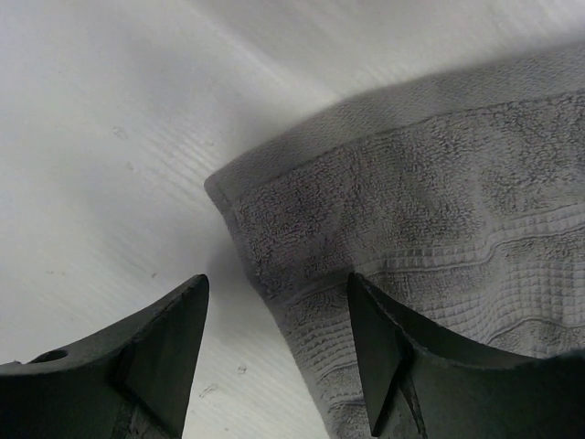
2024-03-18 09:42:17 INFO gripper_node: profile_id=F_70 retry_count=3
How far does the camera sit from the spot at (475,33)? 12.2 centimeters.
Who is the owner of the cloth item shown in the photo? The photo does not show who owns the cloth item, so this cannot be determined.
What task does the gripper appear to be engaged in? Handling or folding a cloth
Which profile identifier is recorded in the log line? F_70
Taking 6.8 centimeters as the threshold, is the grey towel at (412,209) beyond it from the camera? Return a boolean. True
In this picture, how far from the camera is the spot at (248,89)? 13.0 centimeters.
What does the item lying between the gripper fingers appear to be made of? It appears to be made of woven terry fabric, possibly cotton.
